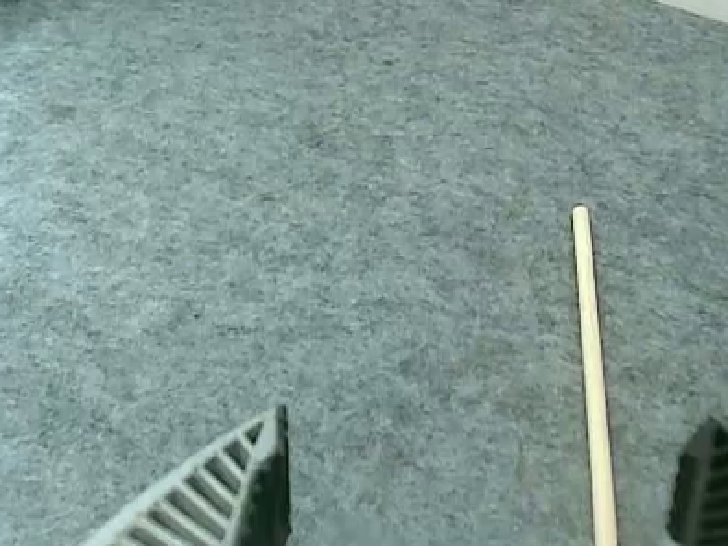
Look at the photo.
<question>distance camera the spot at (717,441)
Use centimetres.</question>
<answer>About 11.0 centimeters.</answer>
<question>Tell me how far into the scene the spot at (89,427) sits, measured from the camera. Use centimetres.</question>
<answer>About 22.2 centimeters.</answer>
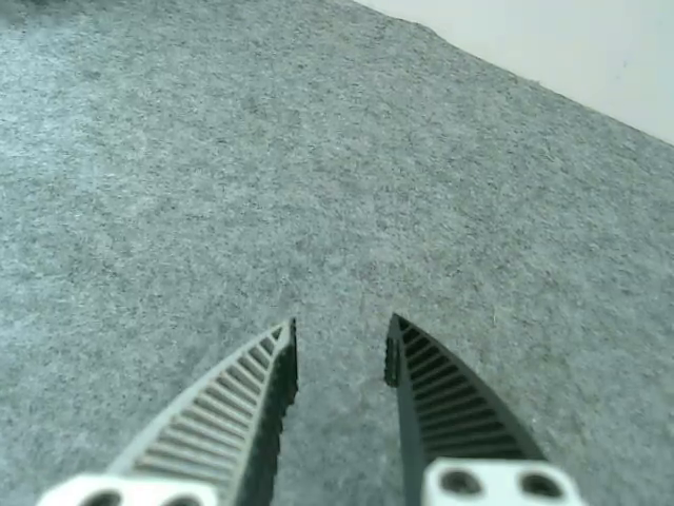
<question>distance camera the spot at (237,124)
Use centimetres.</question>
<answer>About 28.5 centimeters.</answer>
<question>Tell me how far into the scene the spot at (238,168) sits, measured from the camera. Use centimetres.</question>
<answer>About 26.3 centimeters.</answer>
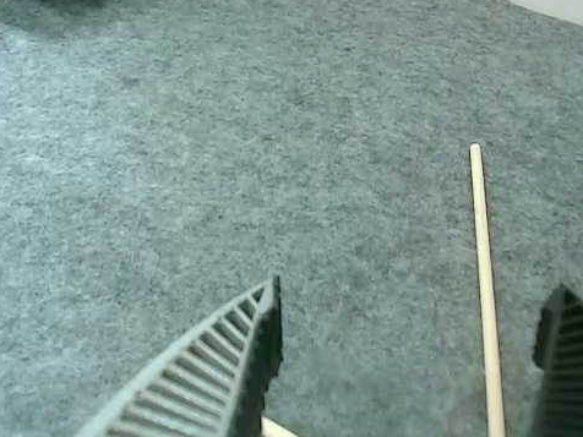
<question>distance camera the spot at (96,191)
Use centimetres.</question>
<answer>About 26.1 centimeters.</answer>
<question>Tell me how far into the scene the spot at (442,102) sits, measured from the camera. Use centimetres.</question>
<answer>About 32.0 centimeters.</answer>
